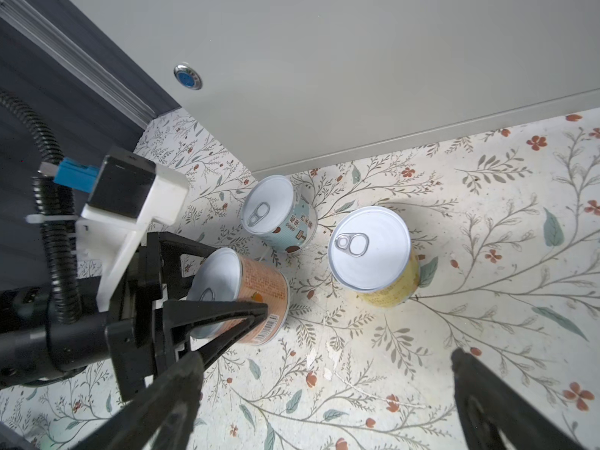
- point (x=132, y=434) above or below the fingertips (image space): below
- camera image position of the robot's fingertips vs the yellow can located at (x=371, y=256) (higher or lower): lower
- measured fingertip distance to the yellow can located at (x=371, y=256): 13.3 cm
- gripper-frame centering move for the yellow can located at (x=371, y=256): 3.9 cm right and 3.7 cm down
